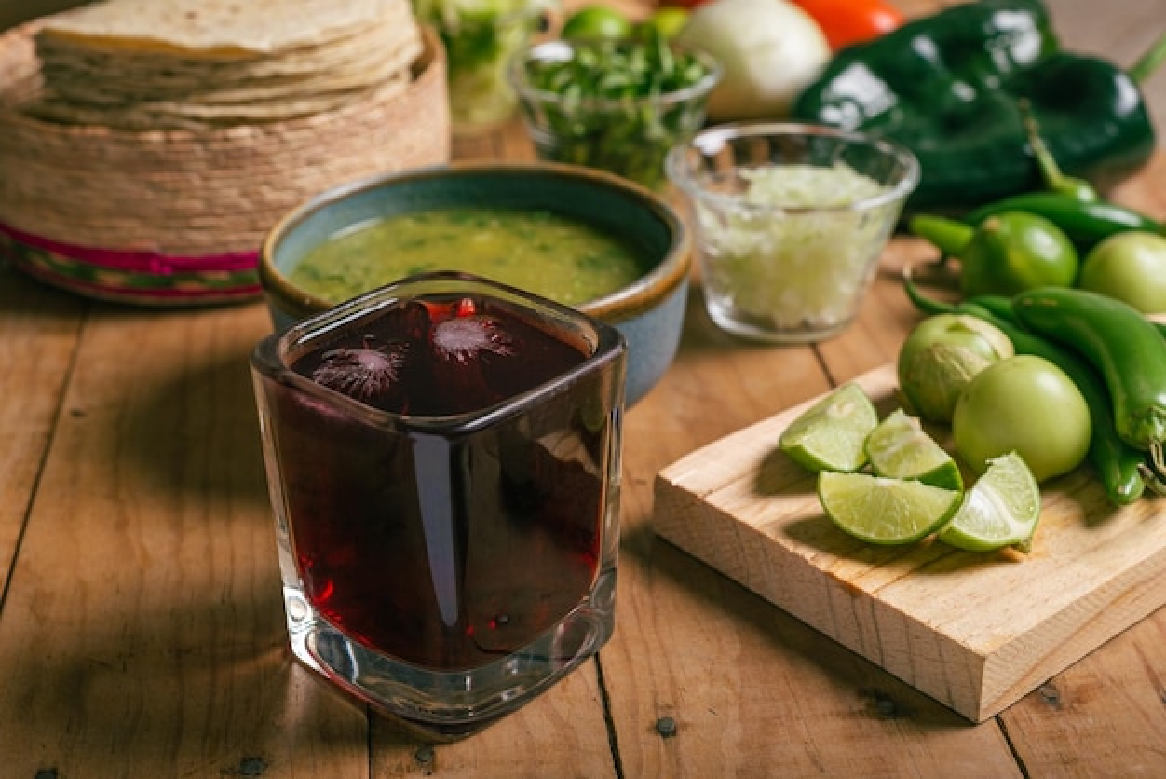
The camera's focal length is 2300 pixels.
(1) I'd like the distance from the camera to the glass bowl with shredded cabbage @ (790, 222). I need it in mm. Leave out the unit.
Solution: 770
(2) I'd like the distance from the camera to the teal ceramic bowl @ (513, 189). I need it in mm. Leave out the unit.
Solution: 787
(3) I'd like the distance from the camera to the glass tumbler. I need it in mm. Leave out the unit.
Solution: 551
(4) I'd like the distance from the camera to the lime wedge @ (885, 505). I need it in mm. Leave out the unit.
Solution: 630
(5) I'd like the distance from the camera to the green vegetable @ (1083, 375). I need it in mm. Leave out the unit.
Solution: 690
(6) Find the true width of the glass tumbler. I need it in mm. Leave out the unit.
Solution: 85
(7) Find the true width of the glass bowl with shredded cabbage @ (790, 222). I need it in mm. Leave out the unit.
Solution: 82
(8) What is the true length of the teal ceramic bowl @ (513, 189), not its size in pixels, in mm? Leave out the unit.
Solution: 134
